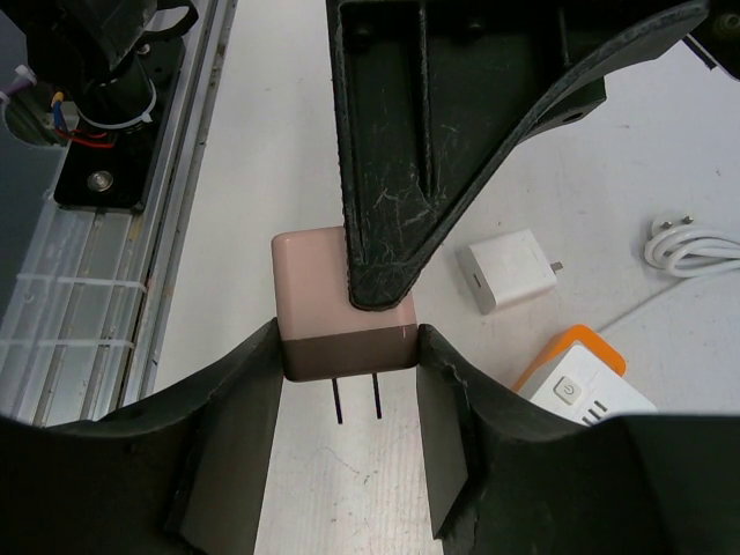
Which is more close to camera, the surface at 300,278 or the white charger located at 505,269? The surface at 300,278, by the look of it.
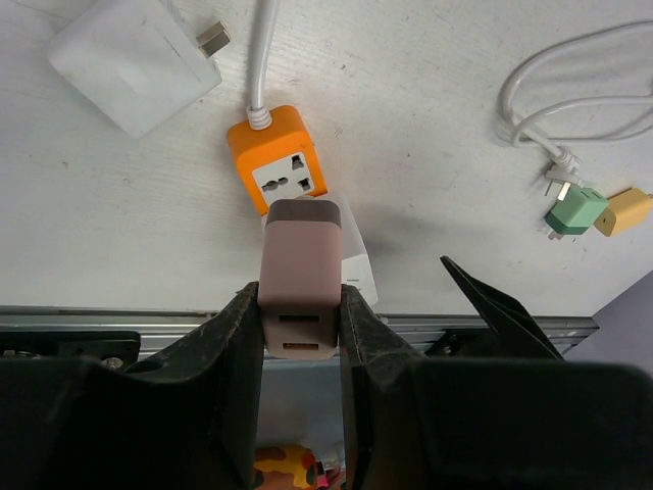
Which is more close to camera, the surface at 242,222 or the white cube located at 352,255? The white cube located at 352,255, by the look of it.
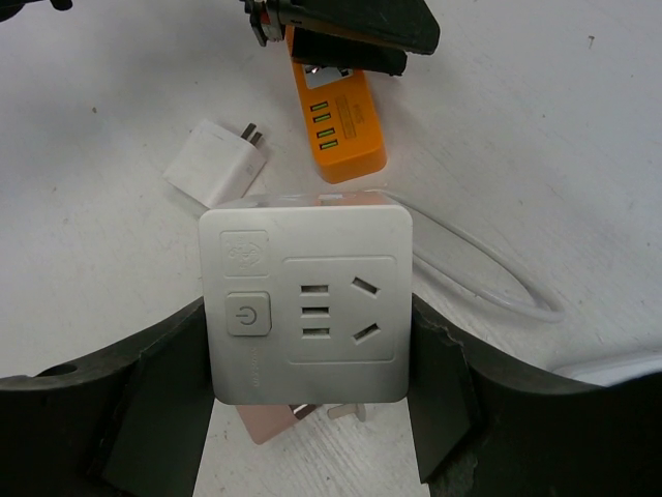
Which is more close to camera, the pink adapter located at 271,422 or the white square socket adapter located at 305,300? The white square socket adapter, by the look of it.
